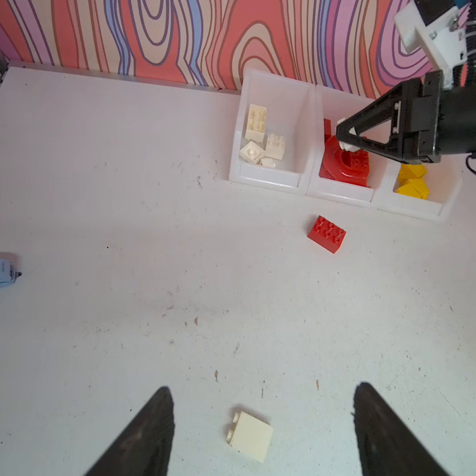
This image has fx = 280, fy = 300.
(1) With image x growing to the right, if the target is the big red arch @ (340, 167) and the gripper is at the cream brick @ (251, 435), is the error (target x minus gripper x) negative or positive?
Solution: Positive.
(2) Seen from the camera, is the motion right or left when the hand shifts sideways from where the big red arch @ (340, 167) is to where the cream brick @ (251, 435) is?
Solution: Left.
